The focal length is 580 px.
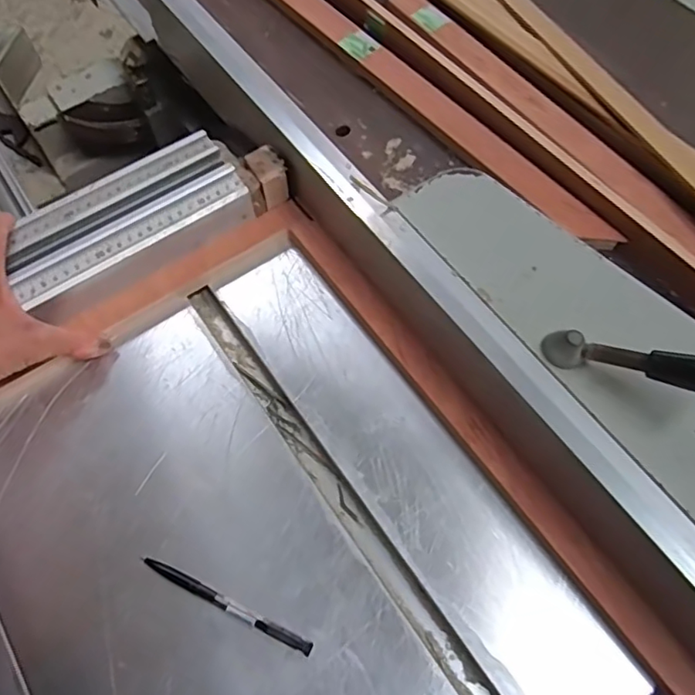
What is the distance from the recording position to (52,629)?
430 millimetres

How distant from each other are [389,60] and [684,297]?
41.9 cm

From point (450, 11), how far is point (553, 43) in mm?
133

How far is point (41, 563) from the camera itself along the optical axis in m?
0.449

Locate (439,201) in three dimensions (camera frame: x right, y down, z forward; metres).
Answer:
(0.086, -0.135, 0.533)

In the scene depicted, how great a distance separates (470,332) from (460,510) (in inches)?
5.63

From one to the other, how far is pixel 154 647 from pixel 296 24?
27.71 inches

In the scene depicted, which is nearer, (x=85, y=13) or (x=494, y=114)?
(x=494, y=114)

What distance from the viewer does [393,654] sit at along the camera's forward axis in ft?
1.381

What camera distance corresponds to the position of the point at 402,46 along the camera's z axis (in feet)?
2.246

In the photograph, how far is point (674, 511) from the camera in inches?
16.03

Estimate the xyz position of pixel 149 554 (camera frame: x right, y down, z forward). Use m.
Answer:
(-0.154, 0.161, 0.450)

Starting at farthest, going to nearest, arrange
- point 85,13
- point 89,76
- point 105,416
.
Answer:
point 85,13
point 89,76
point 105,416

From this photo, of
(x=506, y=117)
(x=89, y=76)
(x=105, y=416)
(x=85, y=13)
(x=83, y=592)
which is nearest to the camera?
(x=83, y=592)

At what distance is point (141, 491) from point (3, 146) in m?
0.745

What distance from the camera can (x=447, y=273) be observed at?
0.500 m

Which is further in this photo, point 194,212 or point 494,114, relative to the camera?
point 494,114

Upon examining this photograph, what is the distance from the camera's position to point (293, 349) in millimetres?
531

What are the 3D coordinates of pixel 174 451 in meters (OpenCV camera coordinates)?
(-0.146, 0.087, 0.487)

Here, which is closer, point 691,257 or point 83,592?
point 83,592

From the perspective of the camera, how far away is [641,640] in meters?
0.416

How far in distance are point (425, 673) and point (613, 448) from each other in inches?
8.39

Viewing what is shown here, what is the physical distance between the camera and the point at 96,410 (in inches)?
19.94
